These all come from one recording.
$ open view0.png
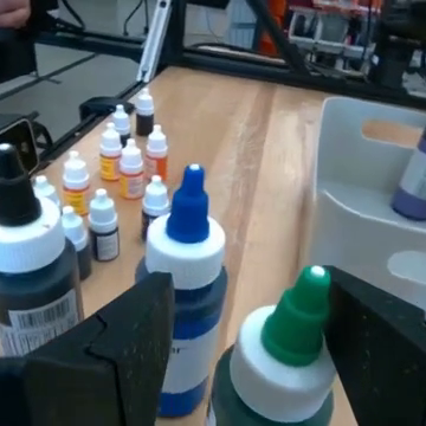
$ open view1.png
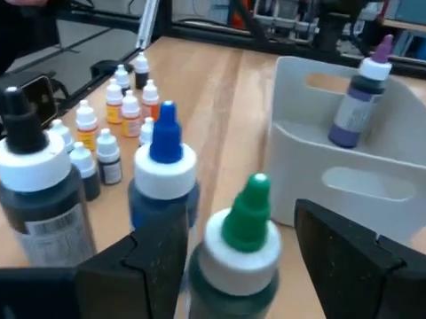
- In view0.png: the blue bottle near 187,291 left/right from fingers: 0.7 inches to the left
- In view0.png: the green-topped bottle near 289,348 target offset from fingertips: 0.3 inches to the right; 0.2 inches down; 0.9 inches back
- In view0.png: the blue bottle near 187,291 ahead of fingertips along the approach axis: 0.7 inches
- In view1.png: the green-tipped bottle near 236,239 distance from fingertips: 0.9 inches
